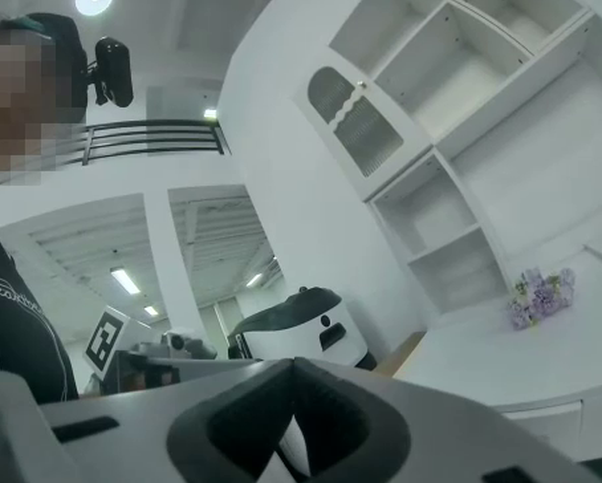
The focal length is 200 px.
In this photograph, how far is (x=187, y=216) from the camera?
2231 mm

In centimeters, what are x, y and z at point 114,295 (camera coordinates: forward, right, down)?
(309.5, -383.7, 101.8)

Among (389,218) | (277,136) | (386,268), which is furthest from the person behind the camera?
(277,136)

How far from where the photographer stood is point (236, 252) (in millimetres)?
4142

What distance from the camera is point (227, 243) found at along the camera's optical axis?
3.594 m

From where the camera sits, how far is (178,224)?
91.37 inches

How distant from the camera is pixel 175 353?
0.570ft

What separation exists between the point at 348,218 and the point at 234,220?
89.65 inches

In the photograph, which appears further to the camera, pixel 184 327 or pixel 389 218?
pixel 184 327

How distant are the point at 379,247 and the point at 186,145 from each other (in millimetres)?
2606

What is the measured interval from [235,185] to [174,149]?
39.96 inches

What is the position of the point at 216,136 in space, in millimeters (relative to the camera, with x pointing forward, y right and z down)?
(2442, -1113, -1438)

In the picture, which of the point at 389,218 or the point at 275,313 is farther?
the point at 275,313

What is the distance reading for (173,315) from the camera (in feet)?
3.788

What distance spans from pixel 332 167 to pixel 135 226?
2.350 metres

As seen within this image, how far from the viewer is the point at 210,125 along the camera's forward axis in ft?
8.214

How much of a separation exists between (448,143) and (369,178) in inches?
11.15

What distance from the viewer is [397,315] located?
37.07 inches

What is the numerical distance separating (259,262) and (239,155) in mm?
3430

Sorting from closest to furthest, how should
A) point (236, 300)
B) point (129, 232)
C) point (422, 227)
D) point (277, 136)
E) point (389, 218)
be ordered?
1. point (389, 218)
2. point (422, 227)
3. point (277, 136)
4. point (129, 232)
5. point (236, 300)

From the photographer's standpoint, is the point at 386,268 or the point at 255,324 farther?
the point at 386,268

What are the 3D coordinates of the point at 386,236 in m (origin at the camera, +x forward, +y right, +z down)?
(0.671, 0.297, -0.019)

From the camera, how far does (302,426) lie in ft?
0.275
